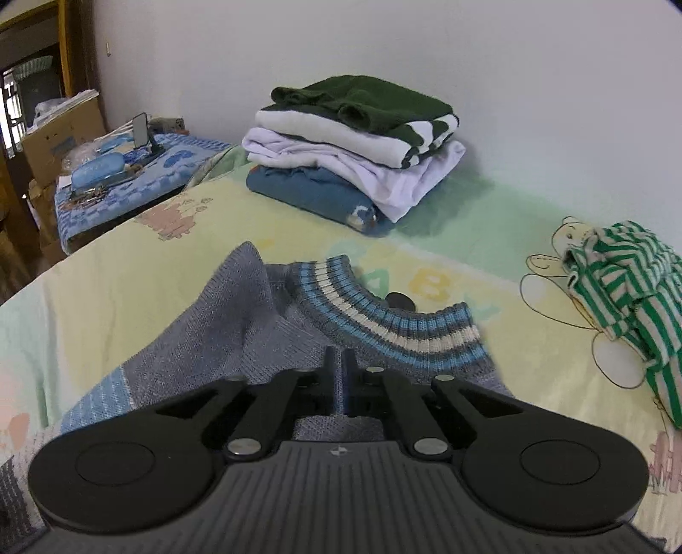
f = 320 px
If you stretched a string from pixel (455, 420) straight to pixel (203, 53), how long would it be?
1) 984 millimeters
2) 169 millimeters
3) 547 millimeters
4) 304 millimeters
1)

how far away is pixel (120, 78) from the camera in this shot
1) 1097 millimeters
2) 106 millimeters
3) 504 millimeters
4) 231 millimeters
1)

Check which of pixel (306, 379) and pixel (463, 217) is farther from the camera.
1) pixel (463, 217)
2) pixel (306, 379)
1)

I'm wondering how far pixel (347, 295) is from pixel (120, 78).
1) 3776 millimeters
2) 1216 millimeters
3) 2588 millimeters
4) 1774 millimeters
4)

Need to know the nearer one: pixel (455, 420) or pixel (347, 295).
1) pixel (455, 420)
2) pixel (347, 295)
1)

From this vantage point, how far off is pixel (203, 53)?
1) 353 millimeters
2) 664 millimeters
2)

What's the distance between pixel (77, 191) and pixel (306, 379)?
1) 788 millimeters
2) 1385 millimeters
1)

